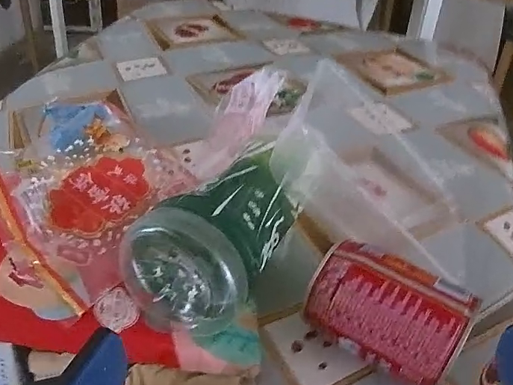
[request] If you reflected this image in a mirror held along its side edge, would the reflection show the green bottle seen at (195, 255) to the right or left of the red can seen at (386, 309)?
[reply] Right
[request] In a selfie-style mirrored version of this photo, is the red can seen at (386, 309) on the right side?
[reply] No
